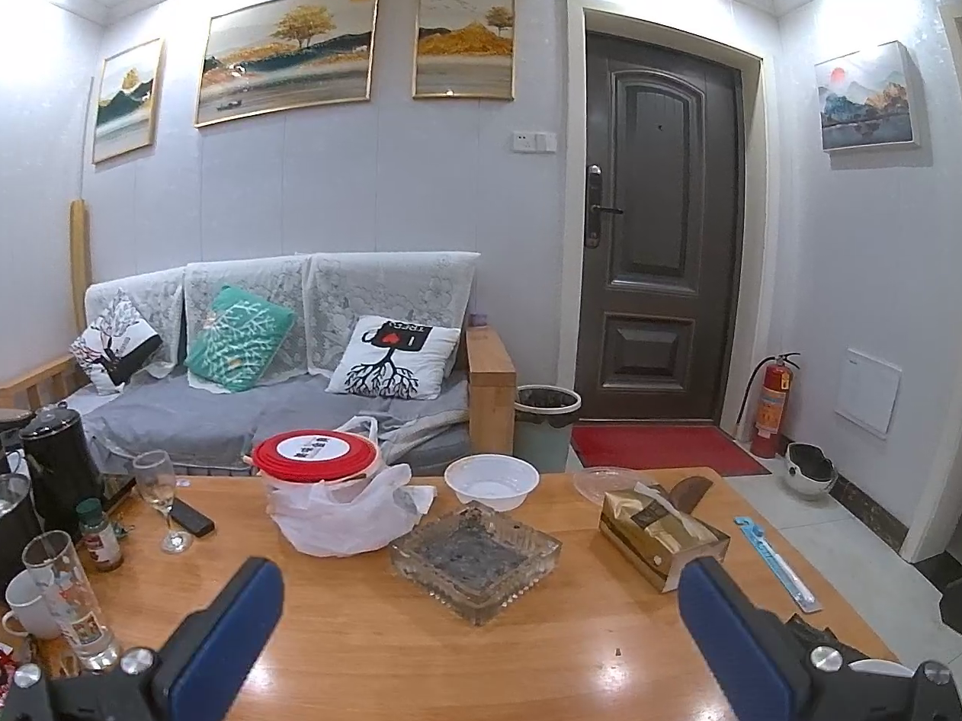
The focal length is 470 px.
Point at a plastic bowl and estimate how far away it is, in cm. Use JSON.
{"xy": [494, 480], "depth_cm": 75.1}
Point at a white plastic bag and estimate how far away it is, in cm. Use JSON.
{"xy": [325, 518], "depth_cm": 52.2}
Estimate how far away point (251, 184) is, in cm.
157.1
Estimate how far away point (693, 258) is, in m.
2.021
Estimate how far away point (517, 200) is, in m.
1.697
